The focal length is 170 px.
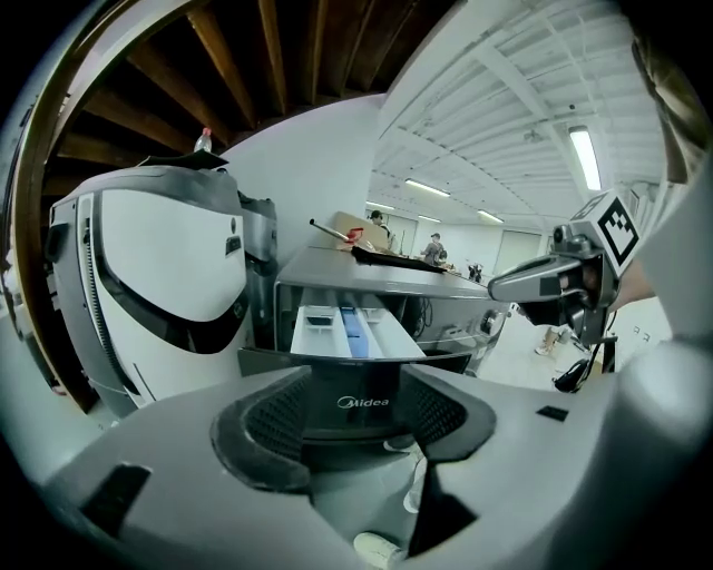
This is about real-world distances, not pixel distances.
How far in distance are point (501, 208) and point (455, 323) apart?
507.8 cm

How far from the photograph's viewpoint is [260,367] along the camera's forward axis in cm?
10.1

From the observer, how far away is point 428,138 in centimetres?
186.7

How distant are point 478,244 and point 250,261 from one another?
5819 millimetres

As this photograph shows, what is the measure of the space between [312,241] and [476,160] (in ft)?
9.420

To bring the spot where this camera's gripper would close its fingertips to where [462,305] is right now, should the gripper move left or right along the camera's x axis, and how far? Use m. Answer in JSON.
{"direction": "right", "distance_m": 0.203}

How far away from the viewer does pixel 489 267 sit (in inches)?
168.57

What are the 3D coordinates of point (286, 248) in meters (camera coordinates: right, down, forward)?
(-0.673, -0.339, 1.491)

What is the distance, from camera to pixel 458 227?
5.162m

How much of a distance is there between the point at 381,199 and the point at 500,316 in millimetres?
4907

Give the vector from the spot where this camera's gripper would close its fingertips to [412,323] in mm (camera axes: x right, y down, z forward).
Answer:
(89, 16, 178)

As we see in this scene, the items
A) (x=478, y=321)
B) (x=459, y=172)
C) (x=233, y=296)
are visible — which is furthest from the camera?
(x=459, y=172)

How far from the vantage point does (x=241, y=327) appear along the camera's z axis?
533 mm

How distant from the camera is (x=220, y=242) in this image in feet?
1.242

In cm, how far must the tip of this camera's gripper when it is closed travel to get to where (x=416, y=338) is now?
21.9

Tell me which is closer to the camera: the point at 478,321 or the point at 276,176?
the point at 478,321

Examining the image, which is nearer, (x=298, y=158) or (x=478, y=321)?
(x=478, y=321)

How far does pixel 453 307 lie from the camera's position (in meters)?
0.302

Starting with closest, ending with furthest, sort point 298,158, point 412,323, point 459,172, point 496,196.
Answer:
point 412,323 → point 298,158 → point 459,172 → point 496,196

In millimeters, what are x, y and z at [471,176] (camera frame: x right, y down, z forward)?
(2135, -2050, 2495)

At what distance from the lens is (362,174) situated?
1.485 meters

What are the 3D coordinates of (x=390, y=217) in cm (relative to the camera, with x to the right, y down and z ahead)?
(94.0, -198.5, 471.6)

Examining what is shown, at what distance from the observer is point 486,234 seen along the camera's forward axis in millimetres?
4651

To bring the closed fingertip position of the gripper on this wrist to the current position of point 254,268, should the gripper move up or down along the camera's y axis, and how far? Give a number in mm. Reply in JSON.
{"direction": "up", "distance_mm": 152}

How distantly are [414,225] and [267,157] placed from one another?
184.58 inches

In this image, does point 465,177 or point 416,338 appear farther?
point 465,177

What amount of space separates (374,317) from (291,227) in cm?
144.5
